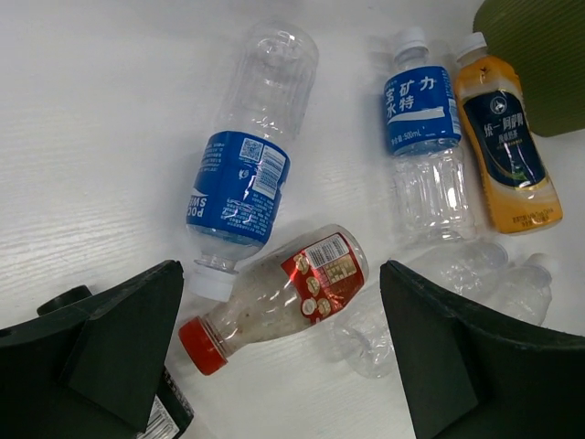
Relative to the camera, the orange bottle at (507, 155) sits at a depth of 36.1cm.
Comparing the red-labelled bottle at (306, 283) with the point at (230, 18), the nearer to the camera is the red-labelled bottle at (306, 283).
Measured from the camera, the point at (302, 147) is 32.4cm away.
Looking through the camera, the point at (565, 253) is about 46.0cm away.
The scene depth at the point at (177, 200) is 27.7cm.
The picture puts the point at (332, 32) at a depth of 34.9cm.
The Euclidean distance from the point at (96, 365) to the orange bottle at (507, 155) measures 39.6cm.
